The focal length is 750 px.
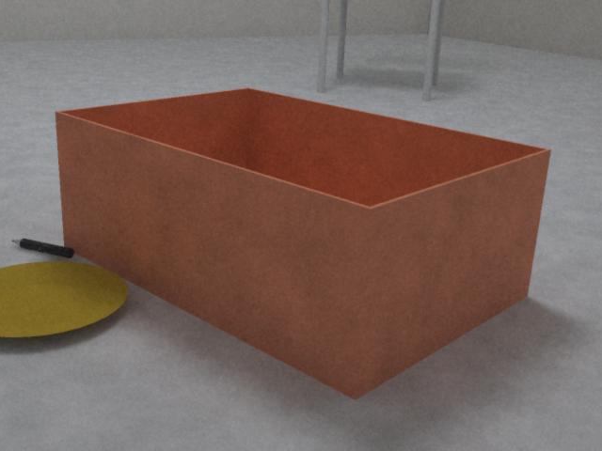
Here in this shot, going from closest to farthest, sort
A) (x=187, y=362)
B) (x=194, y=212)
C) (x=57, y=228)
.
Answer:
(x=187, y=362), (x=194, y=212), (x=57, y=228)

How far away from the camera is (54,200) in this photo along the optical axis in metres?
1.413

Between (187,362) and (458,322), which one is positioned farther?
(458,322)

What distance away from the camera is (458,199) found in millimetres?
867

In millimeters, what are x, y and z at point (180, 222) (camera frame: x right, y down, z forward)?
(-156, -4, 963)

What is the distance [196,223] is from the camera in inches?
37.02

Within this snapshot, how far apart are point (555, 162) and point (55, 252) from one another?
1259 mm

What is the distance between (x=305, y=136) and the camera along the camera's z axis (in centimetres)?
132.1

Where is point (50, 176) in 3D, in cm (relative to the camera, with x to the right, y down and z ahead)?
(-52.8, -10.4, 156.4)

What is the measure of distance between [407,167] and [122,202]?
0.446 metres

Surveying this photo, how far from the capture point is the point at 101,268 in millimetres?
1076

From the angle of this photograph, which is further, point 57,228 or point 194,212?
point 57,228

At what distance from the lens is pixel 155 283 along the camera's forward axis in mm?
1033

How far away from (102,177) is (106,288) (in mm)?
163

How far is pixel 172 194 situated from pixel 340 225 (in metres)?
0.282

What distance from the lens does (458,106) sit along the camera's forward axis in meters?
2.551

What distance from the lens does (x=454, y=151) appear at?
1119 millimetres

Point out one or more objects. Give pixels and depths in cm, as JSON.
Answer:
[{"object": "plate", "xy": [34, 299], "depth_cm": 100.3}, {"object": "marker", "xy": [45, 247], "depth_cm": 115.6}]
